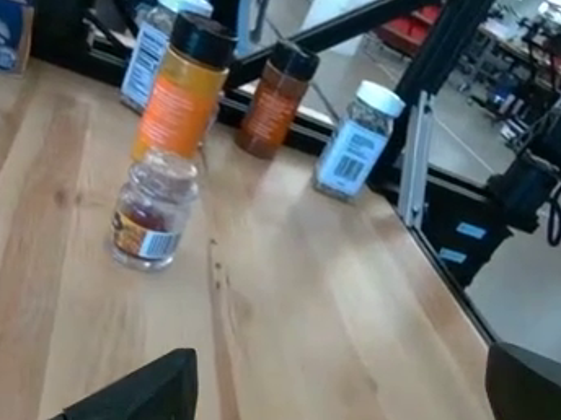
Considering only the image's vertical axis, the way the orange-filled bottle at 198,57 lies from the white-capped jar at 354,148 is up.
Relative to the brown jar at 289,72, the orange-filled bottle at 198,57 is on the left in the image.
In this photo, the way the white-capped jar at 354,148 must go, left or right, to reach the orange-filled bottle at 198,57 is left.
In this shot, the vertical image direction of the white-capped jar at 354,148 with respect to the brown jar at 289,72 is down.
